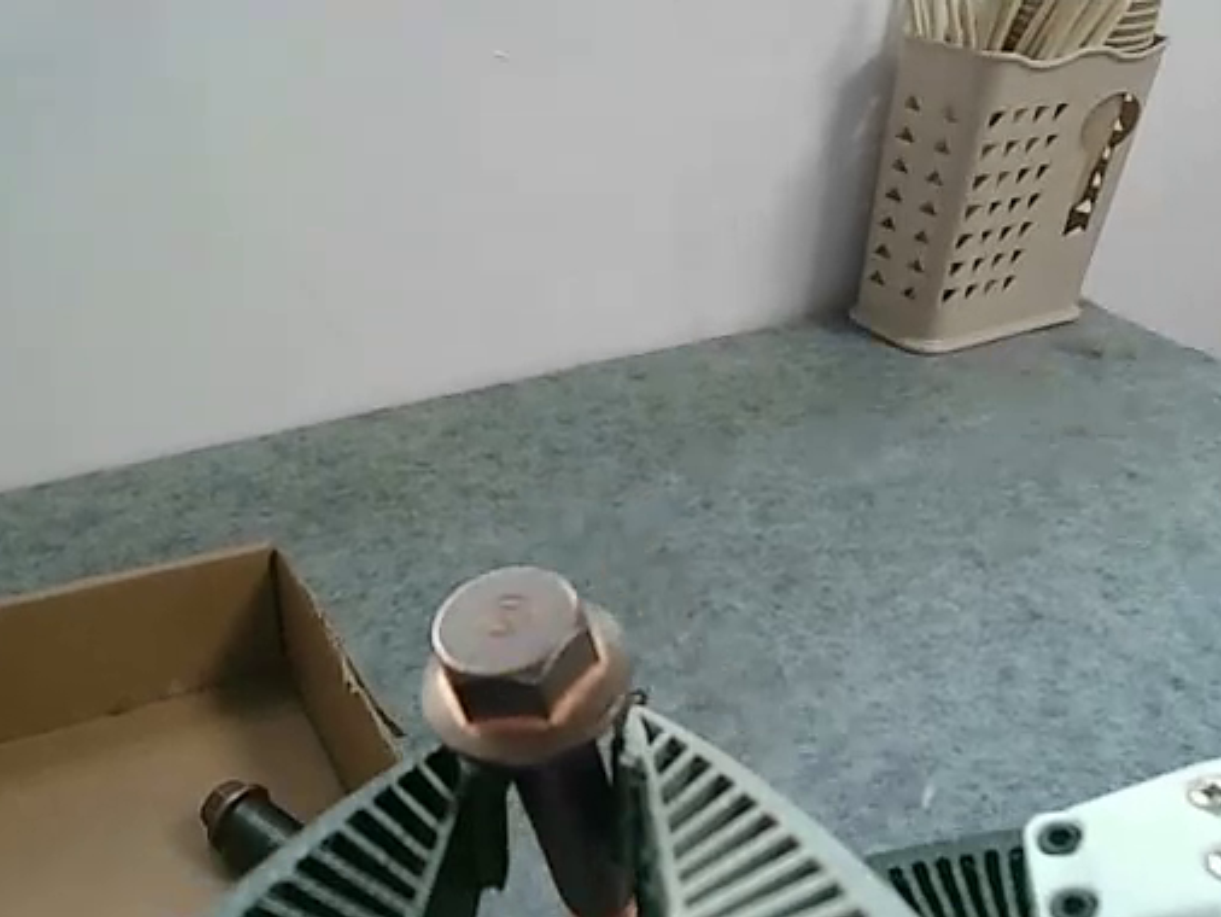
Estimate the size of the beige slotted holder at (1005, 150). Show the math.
True size ≈ 15.9 cm
Opposite edges: (971, 343), (1031, 62)
Size in the image = √((1031 - 971)² + (343 - 62)²) = 287 px
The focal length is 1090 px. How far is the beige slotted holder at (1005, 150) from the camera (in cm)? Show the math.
Distance = focal length × true size / size in the image = 1090 × 15.9 / 287 = 60.4 cm
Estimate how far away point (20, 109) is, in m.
0.390
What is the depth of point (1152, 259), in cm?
86.2
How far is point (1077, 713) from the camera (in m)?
0.383
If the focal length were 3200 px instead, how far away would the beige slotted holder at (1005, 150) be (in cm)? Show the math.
Distance = focal length × true size / size in the image = 3200 × 15.9 / 287 = 177.3 cm
